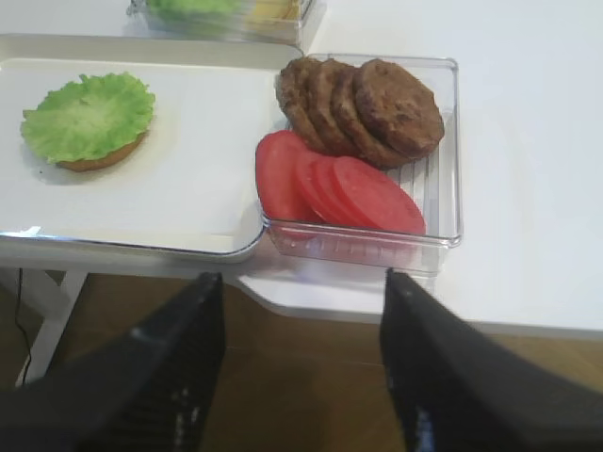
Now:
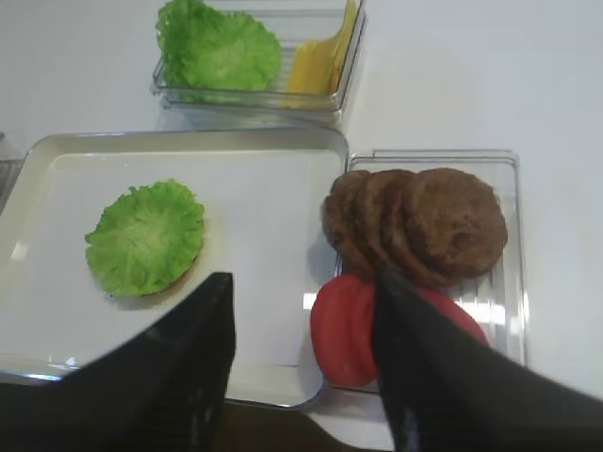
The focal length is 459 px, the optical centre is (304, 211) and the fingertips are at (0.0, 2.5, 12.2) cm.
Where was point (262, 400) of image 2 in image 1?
[195, 247]
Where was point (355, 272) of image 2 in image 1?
[303, 140]
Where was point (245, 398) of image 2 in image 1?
[177, 246]
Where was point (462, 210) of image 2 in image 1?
[406, 99]
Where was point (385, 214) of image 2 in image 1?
[337, 88]
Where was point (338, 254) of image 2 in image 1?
[288, 120]
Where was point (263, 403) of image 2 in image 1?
[196, 251]
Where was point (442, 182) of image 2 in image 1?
[390, 70]
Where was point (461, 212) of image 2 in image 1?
[405, 100]
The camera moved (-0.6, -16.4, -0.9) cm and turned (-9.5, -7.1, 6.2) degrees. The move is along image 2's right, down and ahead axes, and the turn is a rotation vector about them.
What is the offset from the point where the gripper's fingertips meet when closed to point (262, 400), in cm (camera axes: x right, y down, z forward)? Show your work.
In image 1: (195, 247)
Lens distortion: small
Without the rotation = (195, 247) rotated by (9.5, 7.1, -6.2) degrees = (254, 179)
Disparity in y = 179 - 400 = -221 px
Pixels from centre = 179 - 211 = -32 px
Depth = (focal length * move down - pixels from centre * move ahead) / disparity = (459 * (-16.4) - (-32) * (-0.9)) / (-221) = (-7527.6 - 28.8) / (-221) = -7556.4 / (-221) = 34.2 cm
Right of the camera = (x - centre x) * depth / focal length = (262 - 304) * 34.2 / 459 = -3.1 cm
Down from the camera = (y - centre y) * depth / focal length = (400 - 211) * 34.2 / 459 = 14.1 cm
Offset = (right, down, depth) - fingertips = (-3.1, 14.1, 34.2) - (0.0, 2.5, 12.2) = (-3.1, 11.6, 22.0) cm
Is that point where the fingertips would close? no
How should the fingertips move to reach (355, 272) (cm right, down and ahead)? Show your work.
In image 1: (303, 140)
Lens distortion: small
Without the rotation = (303, 140) rotated by (9.5, 7.1, -6.2) degrees = (349, 56)
Disparity in y = 56 - 272 = -216 px
Pixels from centre = 56 - 211 = -155 px
Depth = (focal length * move down - pixels from centre * move ahead) / disparity = (459 * (-16.4) - (-155) * (-0.9)) / (-216) = (-7527.6 - 139.5) / (-216) = -7667.1 / (-216) = 35.5 cm
Right of the camera = (x - centre x) * depth / focal length = (355 - 304) * 35.5 / 459 = 3.9 cm
Down from the camera = (y - centre y) * depth / focal length = (272 - 211) * 35.5 / 459 = 4.7 cm
Offset = (right, down, depth) - fingertips = (3.9, 4.7, 35.5) - (0.0, 2.5, 12.2) = (3.9, 2.2, 23.3) cm
Is that point where the fingertips would close? no
